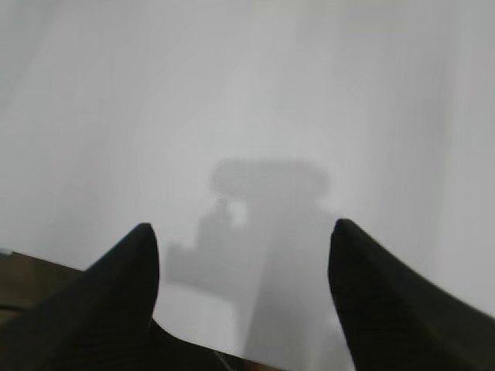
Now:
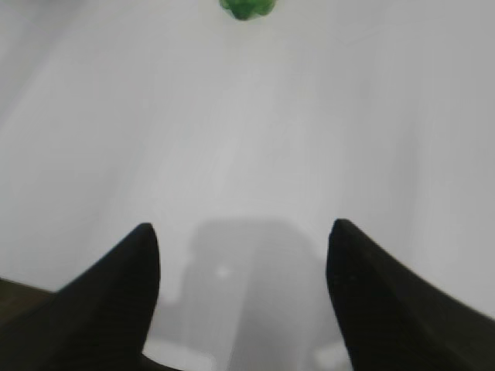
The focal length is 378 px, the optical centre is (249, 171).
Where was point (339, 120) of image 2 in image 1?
[365, 83]
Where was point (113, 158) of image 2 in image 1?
[118, 130]
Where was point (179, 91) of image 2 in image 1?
[184, 48]
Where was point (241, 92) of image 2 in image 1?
[255, 48]
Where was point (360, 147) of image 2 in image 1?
[388, 116]
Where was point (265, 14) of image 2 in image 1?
out of view
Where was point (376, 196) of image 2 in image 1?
[402, 175]
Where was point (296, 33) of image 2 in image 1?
out of view
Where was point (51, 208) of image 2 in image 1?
[60, 187]
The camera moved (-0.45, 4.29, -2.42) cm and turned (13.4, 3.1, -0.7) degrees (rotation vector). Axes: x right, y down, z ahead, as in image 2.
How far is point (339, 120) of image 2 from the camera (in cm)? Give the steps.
In image 1: (365, 83)
Lens distortion: small
Corrected for the turn = (365, 83) rotated by (-13.4, -3.1, 0.7) degrees = (341, 175)
Parallax in y = 175 - 120 = 55 px
Pixels from centre = 175 - 171 = 4 px
Depth = (focal length · move down - pixels from centre · move ahead) / parallax = (378 · 4.29 - 4 · (-2.42)) / 55 = (1621.62 - (-9.68)) / 55 = 1631.3 / 55 = 29.7 cm
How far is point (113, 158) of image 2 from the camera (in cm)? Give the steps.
In image 1: (118, 130)
Lens distortion: small
Corrected for the turn = (118, 130) rotated by (-13.4, -3.1, 0.7) degrees = (94, 217)
Parallax in y = 217 - 158 = 59 px
Pixels from centre = 217 - 171 = 46 px
Depth = (focal length · move down - pixels from centre · move ahead) / parallax = (378 · 4.29 - 46 · (-2.42)) / 59 = (1621.62 - (-111.32)) / 59 = 1732.94 / 59 = 29.4 cm
